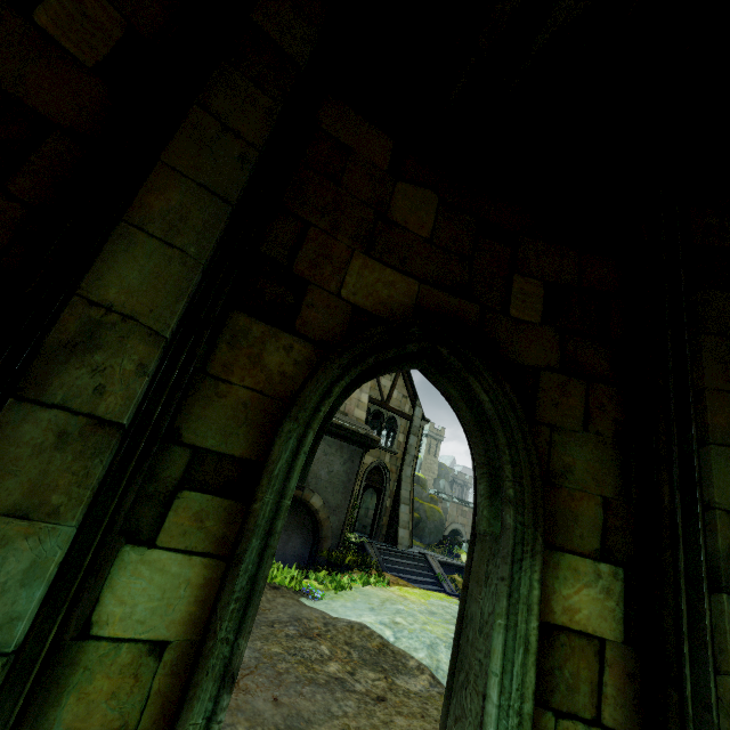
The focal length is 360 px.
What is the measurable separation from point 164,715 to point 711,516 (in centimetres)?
290

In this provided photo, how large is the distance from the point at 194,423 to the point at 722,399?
120 inches

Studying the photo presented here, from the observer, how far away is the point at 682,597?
1985 mm

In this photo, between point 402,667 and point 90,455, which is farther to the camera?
point 402,667

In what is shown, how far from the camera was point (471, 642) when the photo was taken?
95.0 inches

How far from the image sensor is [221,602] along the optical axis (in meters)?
1.73

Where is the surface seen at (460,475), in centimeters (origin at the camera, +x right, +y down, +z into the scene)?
(1755, 2028, 6725)

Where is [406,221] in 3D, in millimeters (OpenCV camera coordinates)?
(326, -1122, 2861)

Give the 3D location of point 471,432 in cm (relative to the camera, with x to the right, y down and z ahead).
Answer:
(79, 50, 270)

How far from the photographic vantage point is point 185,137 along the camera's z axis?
1687 millimetres

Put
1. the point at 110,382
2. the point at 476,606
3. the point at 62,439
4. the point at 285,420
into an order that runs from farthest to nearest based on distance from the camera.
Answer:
1. the point at 476,606
2. the point at 285,420
3. the point at 110,382
4. the point at 62,439

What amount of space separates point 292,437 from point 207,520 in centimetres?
59

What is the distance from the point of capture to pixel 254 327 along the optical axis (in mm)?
2139

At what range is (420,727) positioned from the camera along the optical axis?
510cm

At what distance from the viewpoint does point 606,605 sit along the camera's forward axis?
7.15ft

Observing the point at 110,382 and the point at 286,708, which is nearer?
the point at 110,382

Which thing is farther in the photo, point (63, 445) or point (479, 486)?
point (479, 486)

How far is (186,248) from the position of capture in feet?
5.30

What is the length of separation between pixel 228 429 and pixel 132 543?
0.64 m

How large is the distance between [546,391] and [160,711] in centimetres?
278

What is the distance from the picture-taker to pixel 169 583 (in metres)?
1.70

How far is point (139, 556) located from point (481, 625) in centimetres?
207

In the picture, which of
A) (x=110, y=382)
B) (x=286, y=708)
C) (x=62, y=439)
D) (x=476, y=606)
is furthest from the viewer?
(x=286, y=708)
